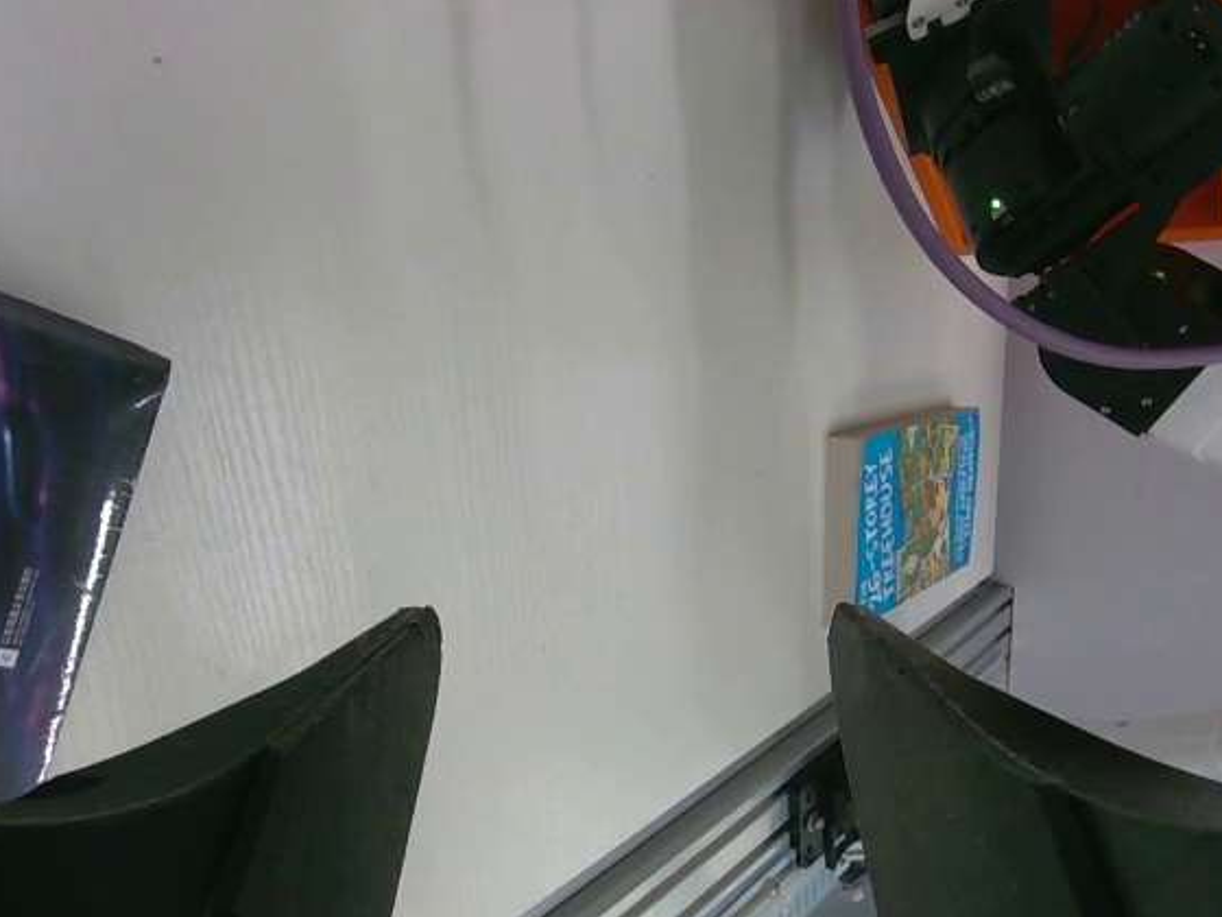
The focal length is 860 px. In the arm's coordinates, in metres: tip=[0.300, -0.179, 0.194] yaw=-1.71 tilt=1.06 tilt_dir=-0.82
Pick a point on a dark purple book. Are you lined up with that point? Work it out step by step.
Dark purple book: at (36, 407)
Where the gripper would land if it went straight down: (215, 533)
Gap right in the image ≈ -0.053 m
Gap up in the image ≈ 0.039 m
Image right, in the arm's axes = (cos(yaw), sin(yaw)) = (cos(-1.71), sin(-1.71)) = (-0.139, -0.990)
Image up, in the arm's axes = (-sin(yaw), cos(yaw)) = (0.990, -0.139)
Move = gap right · image right + gap up · image up = -0.053 · (-0.139, -0.990) + 0.039 · (0.990, -0.139) = (0.046, 0.047) m
Goal = tip + move = (0.300, -0.179) + (0.046, 0.047) = (0.346, -0.132) m
Distance to move = √(0.046² + 0.047²) = 0.066 m
Lined up (within 0.02 m)? 0.066 ≥ 0.02, so no
